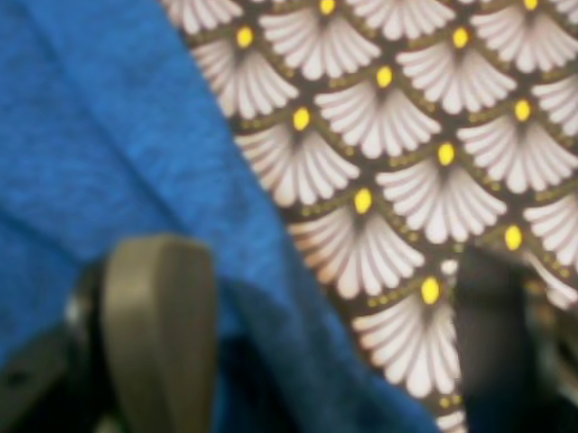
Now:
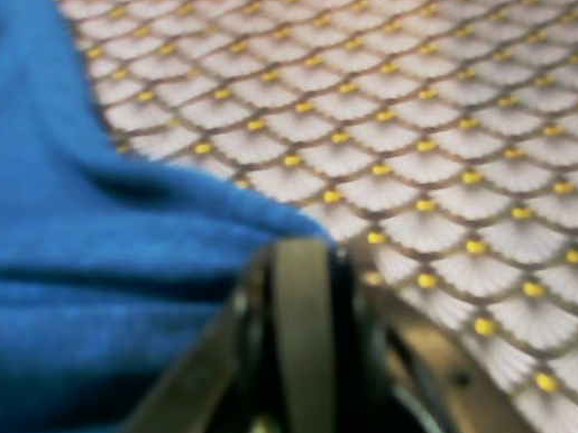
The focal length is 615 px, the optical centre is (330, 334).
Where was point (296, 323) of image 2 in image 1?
moved
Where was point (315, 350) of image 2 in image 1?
moved
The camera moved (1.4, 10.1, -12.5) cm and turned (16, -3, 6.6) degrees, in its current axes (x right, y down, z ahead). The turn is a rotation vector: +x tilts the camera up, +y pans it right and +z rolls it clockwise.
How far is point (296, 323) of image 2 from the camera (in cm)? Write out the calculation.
In image 1: it moved, so can't triangulate
Depth by eye ≈ 10.4 cm
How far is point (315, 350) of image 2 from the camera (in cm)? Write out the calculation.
In image 1: it moved, so can't triangulate
Depth by eye ≈ 10.3 cm
